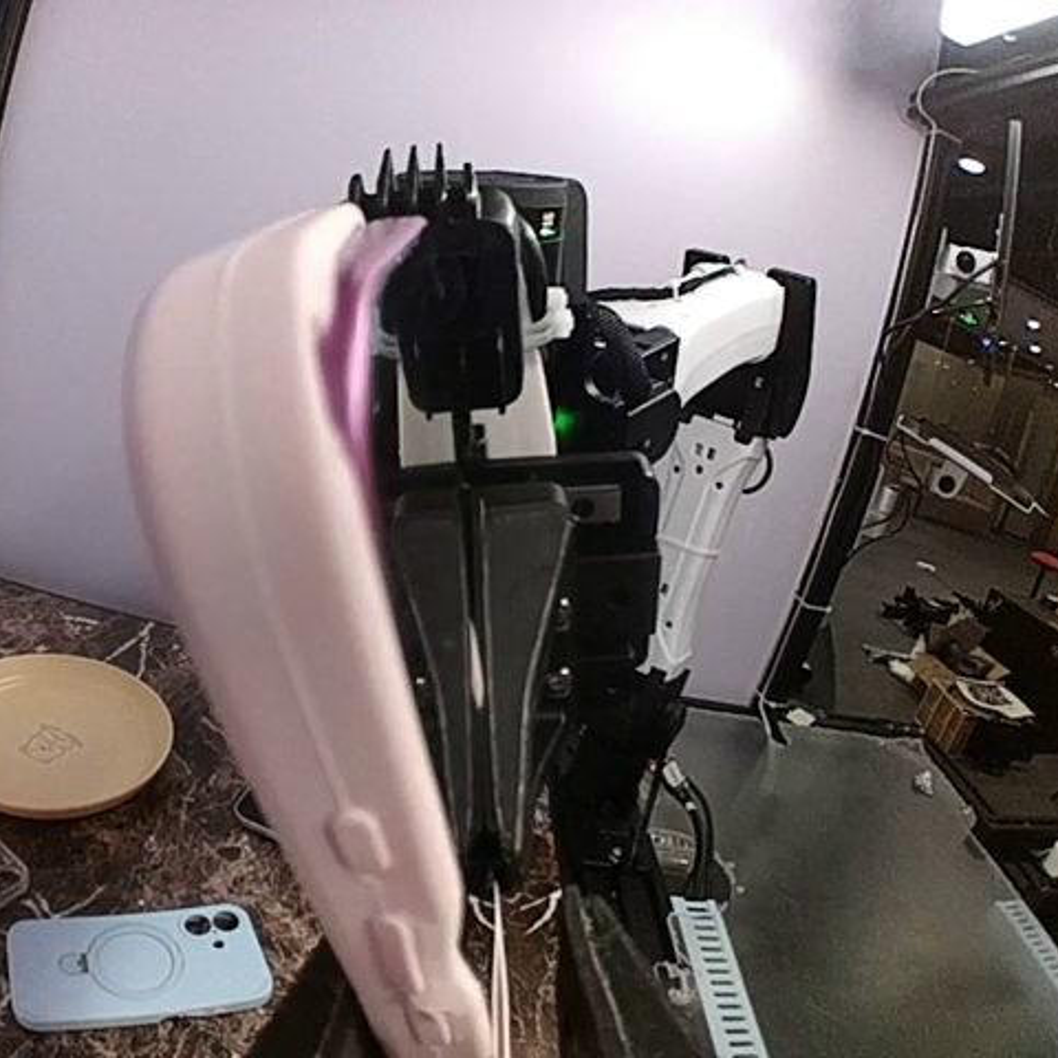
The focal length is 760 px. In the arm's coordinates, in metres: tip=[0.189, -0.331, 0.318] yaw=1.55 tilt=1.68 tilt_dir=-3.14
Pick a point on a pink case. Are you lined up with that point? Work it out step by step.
Pink case: pixel (245, 468)
Where the gripper would land if lowered vertically: below the picture
Offset right in the picture ≈ -0.031 m
Offset up in the picture ≈ -0.023 m (measured parallel to the ground, though from here the point appears above the landing spot)
Picture right, in the arm's axes = (cos(yaw), sin(yaw)) = (cos(1.55), sin(1.55)) = (0.021, 1.000)
Picture up, in the arm's axes = (-sin(yaw), cos(yaw)) = (-1.000, 0.021)
Move = offset right · picture right + offset up · picture up = -0.031 · (0.021, 1.000) + (-0.023) · (-1.000, 0.021) = (0.022, -0.031) m
Goal = tip + move = (0.189, -0.331) + (0.022, -0.031) = (0.211, -0.362) m
Distance to move = √(0.022² + (-0.031)²) = 0.038 m
Lined up (within 0.02 m)? 0.038 ≥ 0.02, so no
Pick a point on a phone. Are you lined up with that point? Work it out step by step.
Phone: pixel (89, 970)
Where the gripper would land if lowered vertically: below the picture
Offset right in the picture ≈ -0.153 m
Offset up in the picture ≈ 0.175 m
Picture right, in the arm's axes = (cos(yaw), sin(yaw)) = (cos(1.55), sin(1.55)) = (0.021, 1.000)
Picture up, in the arm's axes = (-sin(yaw), cos(yaw)) = (-1.000, 0.021)
Move = offset right · picture right + offset up · picture up = -0.153 · (0.021, 1.000) + 0.175 · (-1.000, 0.021) = (-0.178, -0.149) m
Goal = tip + move = (0.189, -0.331) + (-0.178, -0.149) = (0.011, -0.480) m
Distance to move = √((-0.178)² + (-0.149)²) = 0.232 m
Lined up (within 0.02 m)? 0.232 ≥ 0.02, so no
